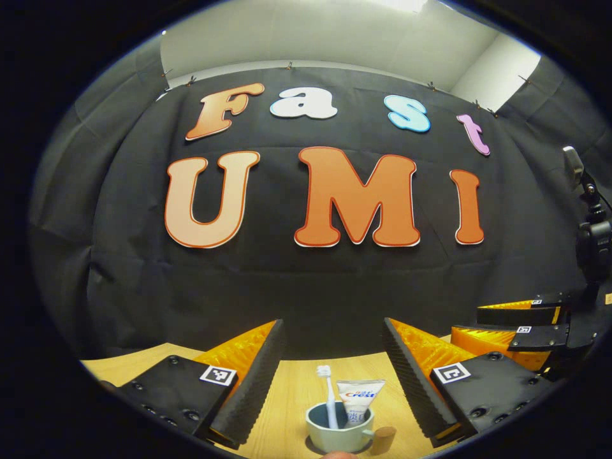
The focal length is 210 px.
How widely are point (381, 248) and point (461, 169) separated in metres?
0.492

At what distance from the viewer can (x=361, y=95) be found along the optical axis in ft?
1.990

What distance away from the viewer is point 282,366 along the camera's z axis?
0.483 meters

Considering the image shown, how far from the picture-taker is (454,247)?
0.529m

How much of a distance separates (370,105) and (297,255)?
0.658 m

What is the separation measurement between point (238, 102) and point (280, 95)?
15.9 cm

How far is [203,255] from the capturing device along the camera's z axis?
0.510 meters

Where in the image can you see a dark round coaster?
(311, 445)

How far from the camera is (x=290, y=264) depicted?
51.3 centimetres

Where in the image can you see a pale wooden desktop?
[299,395]

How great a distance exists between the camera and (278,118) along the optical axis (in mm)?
579

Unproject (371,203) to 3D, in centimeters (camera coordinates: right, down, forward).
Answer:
(18.0, -8.4, 53.6)

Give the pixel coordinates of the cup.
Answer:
[337,435]

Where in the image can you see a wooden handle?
[383,438]

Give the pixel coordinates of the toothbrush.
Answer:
(331, 409)

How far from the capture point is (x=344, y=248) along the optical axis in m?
0.524

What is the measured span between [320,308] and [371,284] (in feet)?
0.520

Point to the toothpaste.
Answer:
(358, 400)

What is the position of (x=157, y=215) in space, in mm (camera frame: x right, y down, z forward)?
(-490, -54, 535)

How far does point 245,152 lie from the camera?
1.816 ft
